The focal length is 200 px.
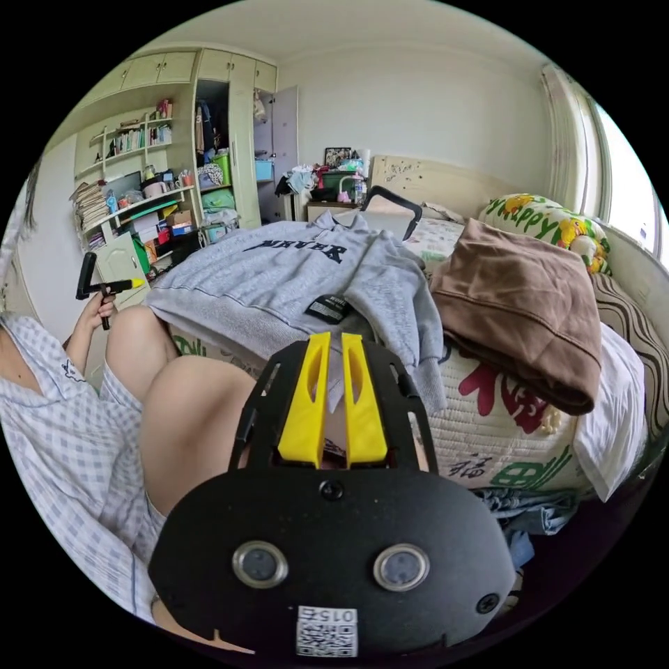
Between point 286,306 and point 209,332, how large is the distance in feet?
0.560

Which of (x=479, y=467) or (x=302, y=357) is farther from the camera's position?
(x=479, y=467)

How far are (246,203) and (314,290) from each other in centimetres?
257.3

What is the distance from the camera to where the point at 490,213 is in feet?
3.584

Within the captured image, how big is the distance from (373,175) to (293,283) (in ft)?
7.581

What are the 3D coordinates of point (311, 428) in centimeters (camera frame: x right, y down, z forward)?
(-0.9, 3.2, 6.6)

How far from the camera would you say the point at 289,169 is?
2097mm

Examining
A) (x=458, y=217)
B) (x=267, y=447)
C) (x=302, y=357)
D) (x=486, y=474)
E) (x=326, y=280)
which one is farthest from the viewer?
(x=458, y=217)

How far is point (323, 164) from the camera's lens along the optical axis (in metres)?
1.914

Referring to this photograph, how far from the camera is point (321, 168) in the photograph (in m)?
1.722

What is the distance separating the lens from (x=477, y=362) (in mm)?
246

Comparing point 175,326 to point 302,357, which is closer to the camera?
point 302,357

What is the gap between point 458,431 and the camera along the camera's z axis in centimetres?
21.3

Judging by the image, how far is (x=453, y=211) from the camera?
1623 mm

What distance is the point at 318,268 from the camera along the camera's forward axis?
0.410m

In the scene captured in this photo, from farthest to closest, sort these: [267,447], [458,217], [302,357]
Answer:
[458,217] > [302,357] > [267,447]

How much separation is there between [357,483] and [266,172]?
3.286 metres

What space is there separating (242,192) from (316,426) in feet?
9.236

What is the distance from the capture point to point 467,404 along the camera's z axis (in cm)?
21.6

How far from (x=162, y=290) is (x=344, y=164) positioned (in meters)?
2.205

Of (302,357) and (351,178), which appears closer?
(302,357)

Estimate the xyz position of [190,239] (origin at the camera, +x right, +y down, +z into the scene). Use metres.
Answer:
(-1.504, -1.032, 1.557)

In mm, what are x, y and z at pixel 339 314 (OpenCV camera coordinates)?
(6, -36, 285)
